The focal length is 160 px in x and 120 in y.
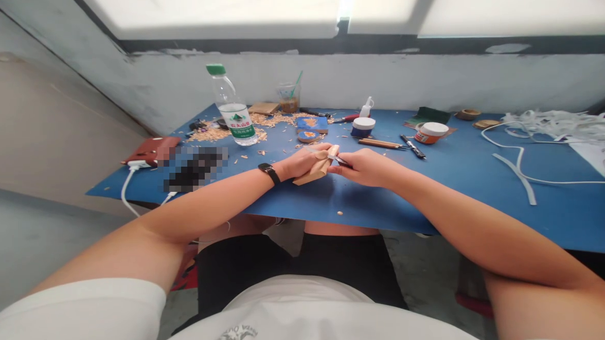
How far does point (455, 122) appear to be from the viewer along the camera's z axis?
0.56m

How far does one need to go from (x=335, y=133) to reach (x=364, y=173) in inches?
11.69

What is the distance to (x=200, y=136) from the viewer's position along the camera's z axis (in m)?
0.53

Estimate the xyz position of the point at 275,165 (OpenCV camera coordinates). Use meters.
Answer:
(-0.052, -0.011, 0.320)

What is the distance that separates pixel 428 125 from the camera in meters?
0.45

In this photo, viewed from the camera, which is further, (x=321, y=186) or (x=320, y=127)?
(x=320, y=127)

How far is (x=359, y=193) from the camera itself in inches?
12.99

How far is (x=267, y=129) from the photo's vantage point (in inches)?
21.81

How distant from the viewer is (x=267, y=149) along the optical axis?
18.22 inches

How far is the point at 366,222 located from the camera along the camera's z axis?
11.20 inches

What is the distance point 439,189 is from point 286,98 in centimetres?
59.7

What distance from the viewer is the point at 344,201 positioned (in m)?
0.32

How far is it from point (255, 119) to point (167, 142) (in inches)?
11.39

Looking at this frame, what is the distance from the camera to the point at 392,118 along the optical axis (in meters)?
0.59

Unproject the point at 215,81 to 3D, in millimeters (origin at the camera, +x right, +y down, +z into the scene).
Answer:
(-175, -239, 350)

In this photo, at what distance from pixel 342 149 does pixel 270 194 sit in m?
0.25

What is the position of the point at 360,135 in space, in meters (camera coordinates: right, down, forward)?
(0.174, -0.134, 0.485)

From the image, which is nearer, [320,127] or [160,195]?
[160,195]

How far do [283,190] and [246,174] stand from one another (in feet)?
0.29

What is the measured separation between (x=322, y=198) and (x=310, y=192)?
2.9cm
